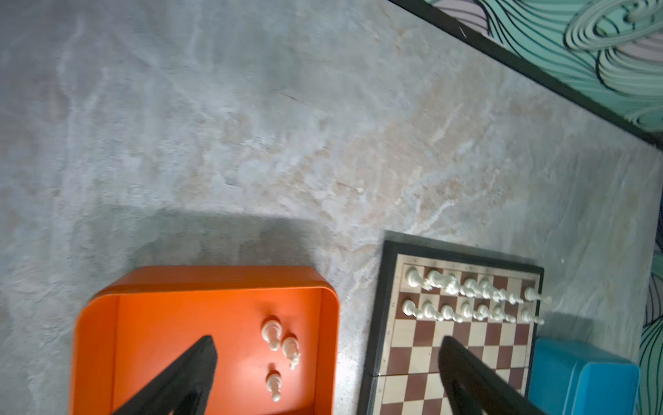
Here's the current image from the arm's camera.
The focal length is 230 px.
Given the pawn at 408,307, is the orange tray at 148,316 left or right of it in the image?
Left.

Which vertical direction, in this photo, should the gripper move to close the distance between itself and the board at 401,382?
Down.

In this wrist-camera shot, is the board at 401,382 to the right or the left of the orange tray at 148,316?
Right.

To get to the orange tray at 148,316, what vertical direction in the photo does the board at 401,382 need to move in?
Up.

vertically in the picture, does the board at 401,382 go down or up to reach the pawn at 408,307?
Up.

